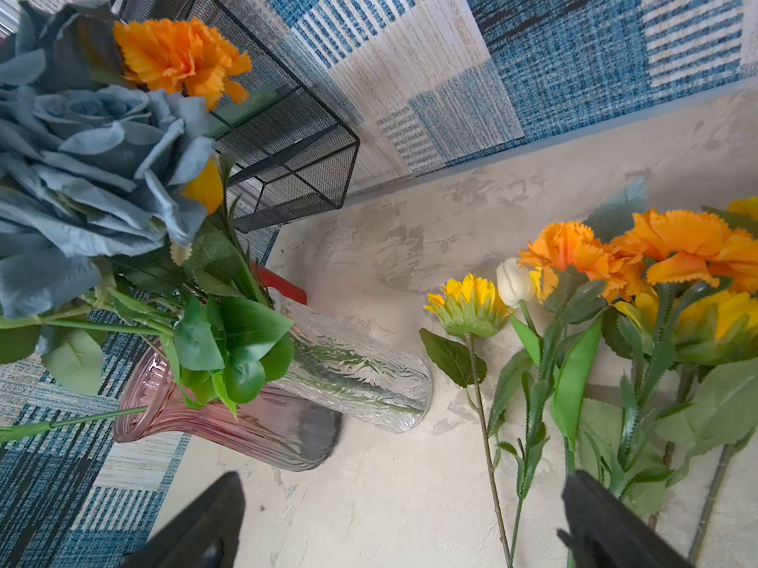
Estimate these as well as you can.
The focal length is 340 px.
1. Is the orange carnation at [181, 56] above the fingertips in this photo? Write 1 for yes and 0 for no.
1
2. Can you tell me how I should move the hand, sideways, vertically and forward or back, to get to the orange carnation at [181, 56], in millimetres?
left by 132, up by 118, forward by 174
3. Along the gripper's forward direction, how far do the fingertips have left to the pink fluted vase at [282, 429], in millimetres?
227
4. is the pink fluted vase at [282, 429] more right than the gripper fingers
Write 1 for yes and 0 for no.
0
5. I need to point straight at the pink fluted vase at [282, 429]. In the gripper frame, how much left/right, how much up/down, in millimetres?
left by 142, down by 211
